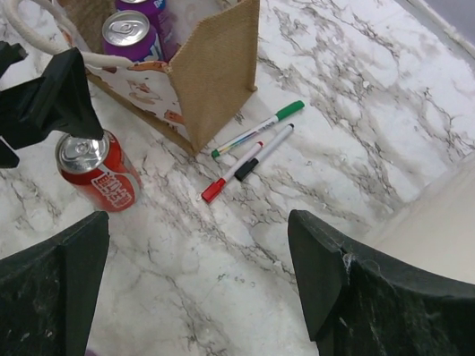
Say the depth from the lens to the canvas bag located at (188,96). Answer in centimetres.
approx. 37.7 cm
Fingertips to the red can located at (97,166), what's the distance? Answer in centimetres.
approx. 21.5 cm
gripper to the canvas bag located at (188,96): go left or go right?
left
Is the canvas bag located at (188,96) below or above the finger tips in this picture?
above
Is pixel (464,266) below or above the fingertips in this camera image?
below
